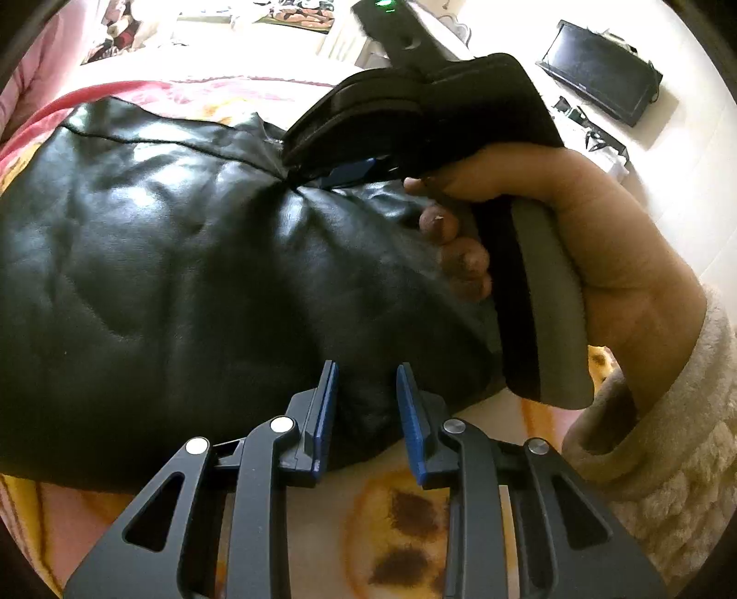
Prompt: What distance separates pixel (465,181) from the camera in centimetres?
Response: 8.4 centimeters.

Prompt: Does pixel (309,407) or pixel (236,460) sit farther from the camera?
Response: Pixel (309,407).

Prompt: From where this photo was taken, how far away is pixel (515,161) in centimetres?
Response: 7.2 centimeters.

